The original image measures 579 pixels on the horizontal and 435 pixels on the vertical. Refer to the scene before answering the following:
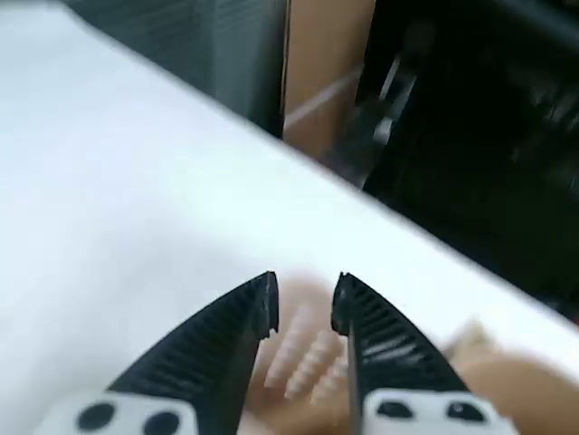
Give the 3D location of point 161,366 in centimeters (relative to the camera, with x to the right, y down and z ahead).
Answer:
(-3.0, 3.2, 8.9)

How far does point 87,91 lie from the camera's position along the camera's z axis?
0.471 metres

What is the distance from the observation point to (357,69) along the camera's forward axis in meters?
1.503

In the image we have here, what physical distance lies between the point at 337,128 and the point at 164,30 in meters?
0.890

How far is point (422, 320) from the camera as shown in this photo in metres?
0.366

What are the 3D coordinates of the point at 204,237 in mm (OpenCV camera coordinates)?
(-87, 19, 378)

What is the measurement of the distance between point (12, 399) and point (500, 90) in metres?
0.525

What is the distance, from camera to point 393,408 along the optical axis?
77mm

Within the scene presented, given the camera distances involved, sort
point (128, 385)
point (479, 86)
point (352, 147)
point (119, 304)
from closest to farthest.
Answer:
point (128, 385)
point (119, 304)
point (479, 86)
point (352, 147)

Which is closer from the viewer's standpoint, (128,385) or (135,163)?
(128,385)

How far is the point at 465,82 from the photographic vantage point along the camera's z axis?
0.476m

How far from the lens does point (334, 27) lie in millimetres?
1207

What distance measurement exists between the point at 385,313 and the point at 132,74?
498 mm

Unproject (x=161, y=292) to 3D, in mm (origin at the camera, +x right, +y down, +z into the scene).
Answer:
(-113, 62, 339)

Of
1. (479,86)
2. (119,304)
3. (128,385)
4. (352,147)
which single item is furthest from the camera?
(352,147)

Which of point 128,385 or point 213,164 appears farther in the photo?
point 213,164

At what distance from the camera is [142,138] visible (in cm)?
44.1

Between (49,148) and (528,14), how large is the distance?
0.474m

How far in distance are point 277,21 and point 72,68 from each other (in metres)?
0.696

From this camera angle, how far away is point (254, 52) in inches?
43.87

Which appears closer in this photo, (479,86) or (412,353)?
(412,353)

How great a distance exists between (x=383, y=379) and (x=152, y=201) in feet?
1.144

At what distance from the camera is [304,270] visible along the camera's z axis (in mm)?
375
